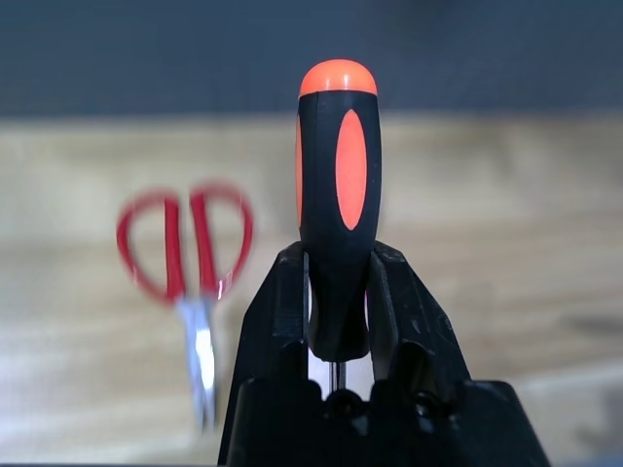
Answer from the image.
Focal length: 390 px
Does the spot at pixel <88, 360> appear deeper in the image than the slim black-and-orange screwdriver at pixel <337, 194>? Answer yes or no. yes
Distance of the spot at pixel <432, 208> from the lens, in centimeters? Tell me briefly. Approximately 31.8 centimetres.
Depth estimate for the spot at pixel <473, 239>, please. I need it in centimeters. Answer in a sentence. I'd estimate 31.0 centimetres.
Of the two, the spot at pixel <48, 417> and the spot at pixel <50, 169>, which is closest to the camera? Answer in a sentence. The spot at pixel <48, 417> is closer.
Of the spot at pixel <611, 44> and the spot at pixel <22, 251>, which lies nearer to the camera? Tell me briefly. The spot at pixel <22, 251>, it seems.
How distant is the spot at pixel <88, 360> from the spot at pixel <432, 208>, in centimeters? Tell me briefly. Straight line: 27.2 centimetres.
